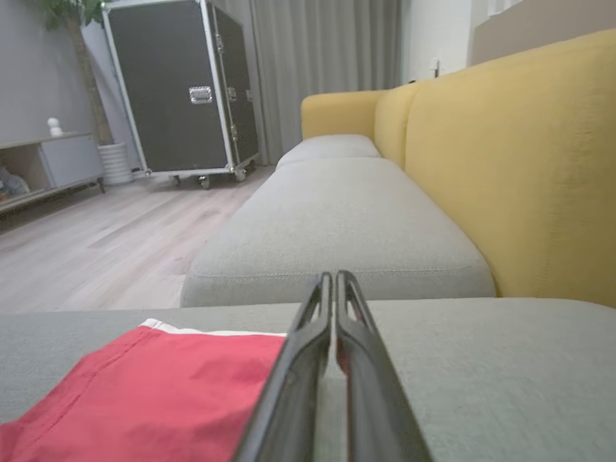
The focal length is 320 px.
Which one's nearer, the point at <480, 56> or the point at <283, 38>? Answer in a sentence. The closer one is the point at <480, 56>.
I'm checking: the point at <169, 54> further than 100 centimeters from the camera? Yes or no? Yes
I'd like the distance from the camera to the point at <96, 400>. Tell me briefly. Maybe 18 centimeters.
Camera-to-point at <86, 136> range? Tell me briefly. Roughly 261 centimeters.
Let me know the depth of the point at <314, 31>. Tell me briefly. Maybe 315 centimeters.
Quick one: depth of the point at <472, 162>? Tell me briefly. Around 67 centimeters.
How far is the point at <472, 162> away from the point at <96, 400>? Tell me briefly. About 73 centimeters, straight-line.
